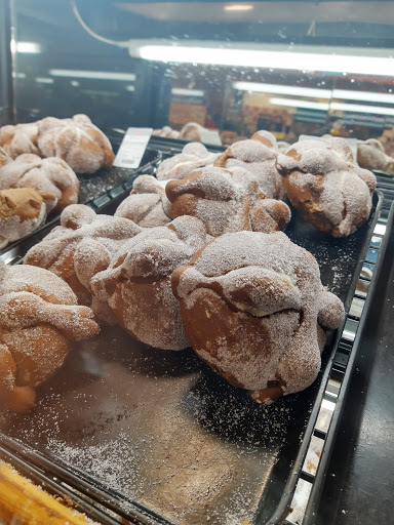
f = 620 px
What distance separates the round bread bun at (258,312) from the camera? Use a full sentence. From where the picture was taken, the round bread bun at (258,312) is about 46.4 cm away.
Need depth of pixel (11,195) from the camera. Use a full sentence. Pixel (11,195) lies at roughly 65.8 cm from the camera.
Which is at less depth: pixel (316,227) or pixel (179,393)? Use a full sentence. Of pixel (316,227) and pixel (179,393), nearest the camera position is pixel (179,393).
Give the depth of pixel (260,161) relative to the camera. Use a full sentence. Pixel (260,161) sits 65.7 cm from the camera.
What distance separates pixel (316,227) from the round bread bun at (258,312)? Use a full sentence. Measured point to point, pixel (316,227) and the round bread bun at (258,312) are 22.0 cm apart.
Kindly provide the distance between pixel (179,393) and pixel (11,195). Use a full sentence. The actual distance between pixel (179,393) and pixel (11,195) is close to 30.0 cm.
